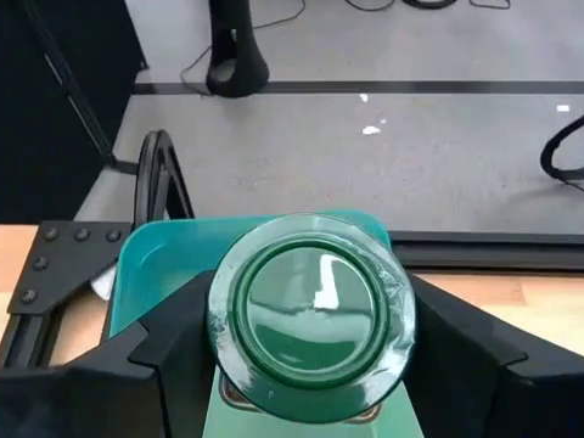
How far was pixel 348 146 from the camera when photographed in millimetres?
1408

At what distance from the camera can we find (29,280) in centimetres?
21.1

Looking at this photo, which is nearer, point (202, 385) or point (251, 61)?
point (202, 385)

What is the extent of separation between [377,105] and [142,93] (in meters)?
0.922

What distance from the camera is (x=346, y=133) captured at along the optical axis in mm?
1444

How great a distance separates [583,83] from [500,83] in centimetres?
30.5

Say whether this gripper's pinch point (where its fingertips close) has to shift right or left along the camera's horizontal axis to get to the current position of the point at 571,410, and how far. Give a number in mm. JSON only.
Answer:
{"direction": "right", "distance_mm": 32}

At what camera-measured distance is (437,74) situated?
161.8 centimetres

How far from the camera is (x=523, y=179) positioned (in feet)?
4.400

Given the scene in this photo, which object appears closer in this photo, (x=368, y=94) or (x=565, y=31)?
(x=368, y=94)

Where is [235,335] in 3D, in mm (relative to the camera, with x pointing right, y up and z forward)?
(-11, -22, 75)

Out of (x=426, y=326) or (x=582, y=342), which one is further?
(x=582, y=342)

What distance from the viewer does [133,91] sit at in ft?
5.041

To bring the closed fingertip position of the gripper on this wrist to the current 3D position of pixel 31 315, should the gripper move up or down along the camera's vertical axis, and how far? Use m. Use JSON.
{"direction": "down", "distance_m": 0.033}

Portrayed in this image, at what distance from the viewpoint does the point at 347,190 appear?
130.6 cm

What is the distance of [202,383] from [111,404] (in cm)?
4.1

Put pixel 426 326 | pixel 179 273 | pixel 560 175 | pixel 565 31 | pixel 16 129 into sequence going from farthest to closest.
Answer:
1. pixel 565 31
2. pixel 560 175
3. pixel 16 129
4. pixel 179 273
5. pixel 426 326

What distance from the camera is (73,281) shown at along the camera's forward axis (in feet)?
0.697

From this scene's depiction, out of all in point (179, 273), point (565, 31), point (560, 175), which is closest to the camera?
point (179, 273)

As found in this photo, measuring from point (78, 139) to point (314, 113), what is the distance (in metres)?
0.822

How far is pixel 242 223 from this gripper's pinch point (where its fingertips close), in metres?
0.085

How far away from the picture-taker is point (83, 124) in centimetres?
116.6

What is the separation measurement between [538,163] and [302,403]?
1559 millimetres

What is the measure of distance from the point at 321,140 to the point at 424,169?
360 mm

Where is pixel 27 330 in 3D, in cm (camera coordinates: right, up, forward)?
(-14.4, -6.1, 20.2)

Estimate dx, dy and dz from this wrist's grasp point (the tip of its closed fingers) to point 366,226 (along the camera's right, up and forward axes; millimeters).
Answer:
(34, 16, 78)

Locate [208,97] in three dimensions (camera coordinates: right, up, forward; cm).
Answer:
(-32.9, 47.7, 153.4)
